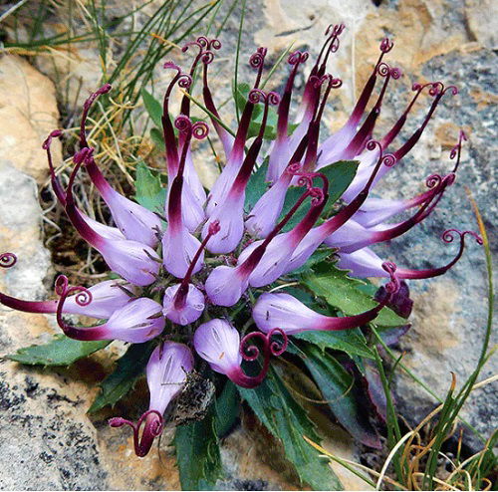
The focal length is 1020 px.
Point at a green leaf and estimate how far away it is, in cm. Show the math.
Pixel: (347, 294)
Edges: (308, 273), (402, 325)
Size in the image = √((402 − 308)² + (325 − 273)²) = 107 px
Physical size ≈ 1.7 cm
Distance = focal length × physical size / size in the image = 1020 × 1.7 / 107 = 16.2 cm
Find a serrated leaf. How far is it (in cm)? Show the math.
Pixel: (291, 430)
Edges: (260, 384), (330, 489)
Size in the image = √((330 − 260)² + (489 − 384)²) = 126 px
Physical size ≈ 1.9 cm
Distance = focal length × physical size / size in the image = 1020 × 1.9 / 126 = 15.4 cm
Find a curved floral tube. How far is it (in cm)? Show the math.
Pixel: (160, 391)
Edges: (134, 451), (180, 344)
Size in the image = √((180 − 134)² + (451 − 344)²) = 116 px
Physical size ≈ 1.6 cm
Distance = focal length × physical size / size in the image = 1020 × 1.6 / 116 = 14.1 cm
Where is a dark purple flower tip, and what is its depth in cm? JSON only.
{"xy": [255, 354], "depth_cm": 13.8}
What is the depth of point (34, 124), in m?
0.197
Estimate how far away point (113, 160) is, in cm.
20.4
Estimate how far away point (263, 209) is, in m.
0.150
